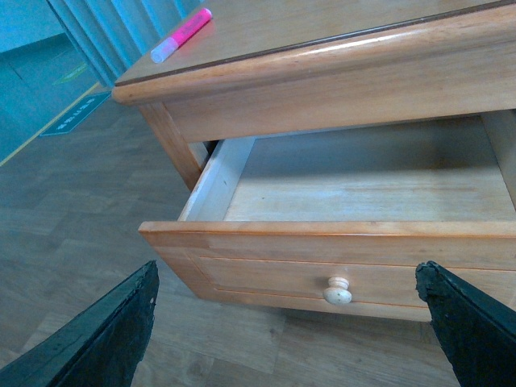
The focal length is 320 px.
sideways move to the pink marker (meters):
0.080 left
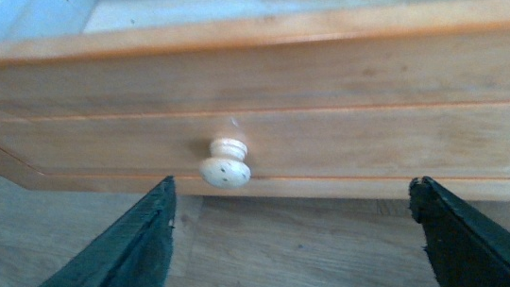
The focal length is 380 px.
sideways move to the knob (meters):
0.024 left
